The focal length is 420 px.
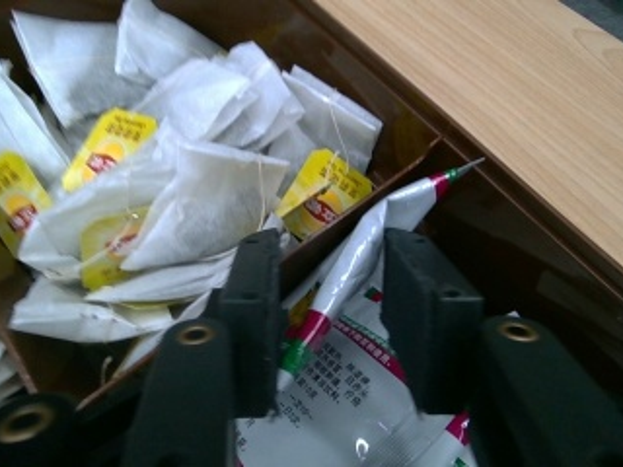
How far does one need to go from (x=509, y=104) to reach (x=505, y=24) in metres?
0.059

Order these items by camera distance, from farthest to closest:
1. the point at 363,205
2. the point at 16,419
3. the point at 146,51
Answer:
1. the point at 146,51
2. the point at 363,205
3. the point at 16,419

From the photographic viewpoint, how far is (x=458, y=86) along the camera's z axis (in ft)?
0.709

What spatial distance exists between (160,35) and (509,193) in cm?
13.4

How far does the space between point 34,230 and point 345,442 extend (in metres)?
0.095

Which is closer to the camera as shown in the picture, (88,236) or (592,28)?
(88,236)

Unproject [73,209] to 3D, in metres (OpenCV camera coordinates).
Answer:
(-0.063, -0.006, 0.109)

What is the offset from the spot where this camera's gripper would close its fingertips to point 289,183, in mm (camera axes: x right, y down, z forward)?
(-13, -23, 30)

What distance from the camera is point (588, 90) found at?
223 millimetres

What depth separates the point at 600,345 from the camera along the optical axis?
122mm

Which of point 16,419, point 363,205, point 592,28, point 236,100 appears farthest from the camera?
point 592,28

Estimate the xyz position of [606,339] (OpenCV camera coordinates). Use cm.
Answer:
(8.2, 2.9, 11.9)

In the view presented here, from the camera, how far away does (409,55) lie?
8.77 inches

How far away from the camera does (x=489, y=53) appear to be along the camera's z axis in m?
0.228

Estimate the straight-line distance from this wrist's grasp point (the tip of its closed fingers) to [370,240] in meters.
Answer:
0.017

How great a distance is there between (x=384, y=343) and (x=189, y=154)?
0.075 m

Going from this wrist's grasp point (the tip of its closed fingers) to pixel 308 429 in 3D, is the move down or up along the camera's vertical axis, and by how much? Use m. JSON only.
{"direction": "down", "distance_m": 0.042}

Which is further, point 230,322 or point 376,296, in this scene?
point 376,296

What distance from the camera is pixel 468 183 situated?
128mm

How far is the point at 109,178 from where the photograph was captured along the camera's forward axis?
0.112 metres

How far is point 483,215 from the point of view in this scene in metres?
0.130

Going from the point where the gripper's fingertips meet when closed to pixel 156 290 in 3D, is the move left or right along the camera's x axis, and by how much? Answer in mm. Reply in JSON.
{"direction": "left", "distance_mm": 47}

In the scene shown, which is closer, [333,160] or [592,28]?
[333,160]

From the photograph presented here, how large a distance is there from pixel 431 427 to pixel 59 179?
0.427 ft

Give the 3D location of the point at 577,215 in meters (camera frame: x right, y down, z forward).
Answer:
(0.117, -0.008, 0.190)

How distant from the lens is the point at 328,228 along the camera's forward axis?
0.096 metres
